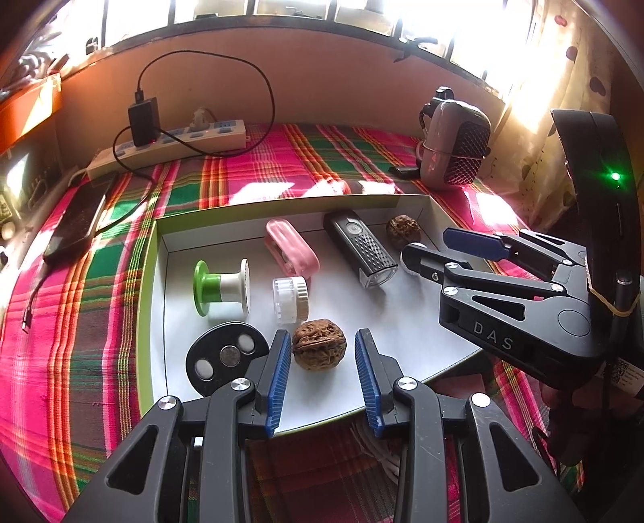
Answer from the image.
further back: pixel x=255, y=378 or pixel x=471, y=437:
Pixel x=255, y=378.
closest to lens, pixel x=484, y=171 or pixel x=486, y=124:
Pixel x=486, y=124.
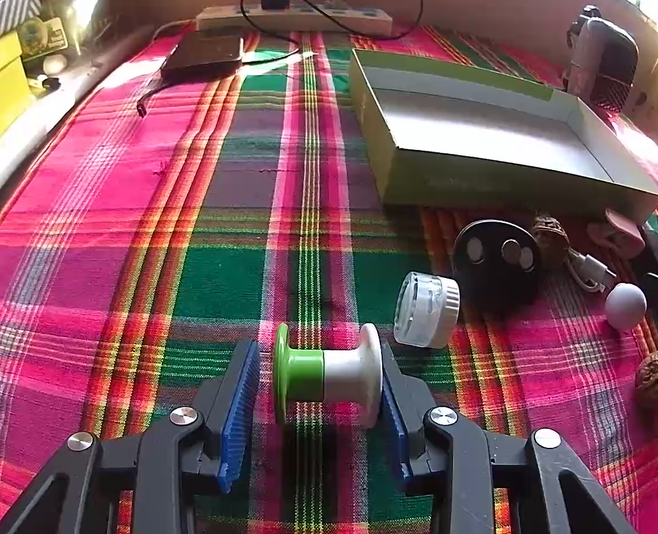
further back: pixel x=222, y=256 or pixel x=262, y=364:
Pixel x=222, y=256.
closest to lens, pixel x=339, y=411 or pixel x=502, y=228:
Pixel x=339, y=411.
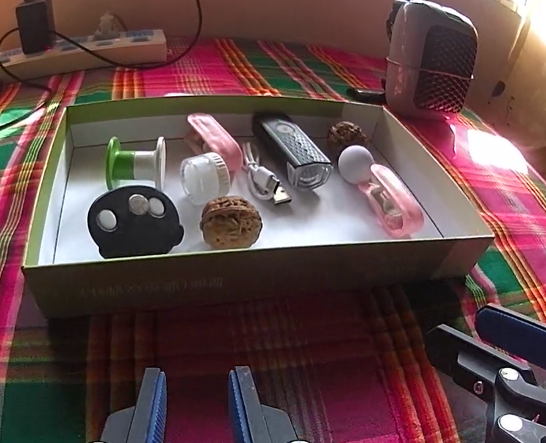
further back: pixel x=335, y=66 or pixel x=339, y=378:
Pixel x=335, y=66.
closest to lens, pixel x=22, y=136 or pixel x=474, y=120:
Pixel x=22, y=136.
